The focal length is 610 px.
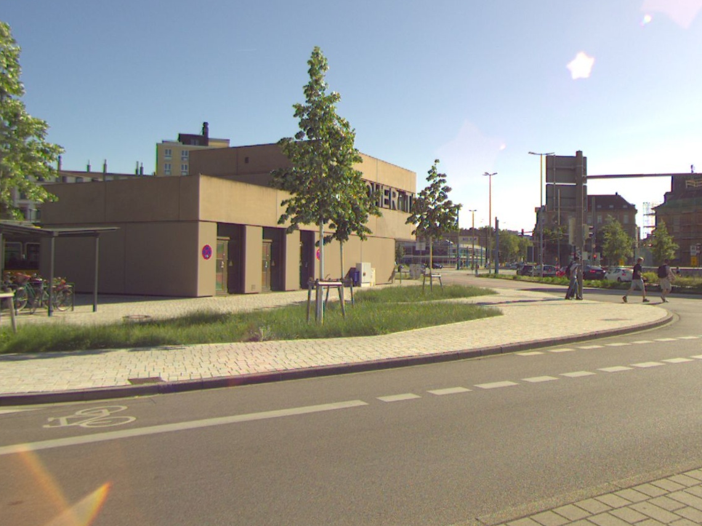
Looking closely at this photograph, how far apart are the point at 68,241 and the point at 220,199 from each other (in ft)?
24.2

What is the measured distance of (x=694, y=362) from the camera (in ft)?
27.0

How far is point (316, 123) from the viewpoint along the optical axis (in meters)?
13.5

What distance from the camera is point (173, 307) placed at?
1951 centimetres

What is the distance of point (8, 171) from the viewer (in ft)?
36.7

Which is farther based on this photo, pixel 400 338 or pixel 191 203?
pixel 191 203

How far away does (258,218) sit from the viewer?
2707 centimetres

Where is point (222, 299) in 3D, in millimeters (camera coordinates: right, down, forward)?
(-4478, 1228, 21681)

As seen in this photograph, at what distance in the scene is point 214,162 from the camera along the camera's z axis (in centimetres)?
3474

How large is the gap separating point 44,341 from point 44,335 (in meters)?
0.42

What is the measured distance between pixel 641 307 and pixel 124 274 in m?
19.5

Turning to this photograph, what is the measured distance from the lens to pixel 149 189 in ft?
80.7

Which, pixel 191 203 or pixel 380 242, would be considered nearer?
pixel 191 203

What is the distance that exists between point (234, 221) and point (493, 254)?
54.0 metres

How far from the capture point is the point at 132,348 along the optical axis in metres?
10.1

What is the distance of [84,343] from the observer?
11028 millimetres

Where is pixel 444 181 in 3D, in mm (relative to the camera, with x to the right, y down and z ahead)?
(4180, -3469, 26501)

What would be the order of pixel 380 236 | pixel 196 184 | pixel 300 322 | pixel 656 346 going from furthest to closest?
pixel 380 236
pixel 196 184
pixel 300 322
pixel 656 346

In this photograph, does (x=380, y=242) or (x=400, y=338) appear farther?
(x=380, y=242)

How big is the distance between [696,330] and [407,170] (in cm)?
3115

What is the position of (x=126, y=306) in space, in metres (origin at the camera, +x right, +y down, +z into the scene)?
(-7.01, 1.28, 19.61)

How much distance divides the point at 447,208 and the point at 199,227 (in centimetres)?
1034

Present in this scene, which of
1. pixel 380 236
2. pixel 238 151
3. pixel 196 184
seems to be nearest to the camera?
pixel 196 184
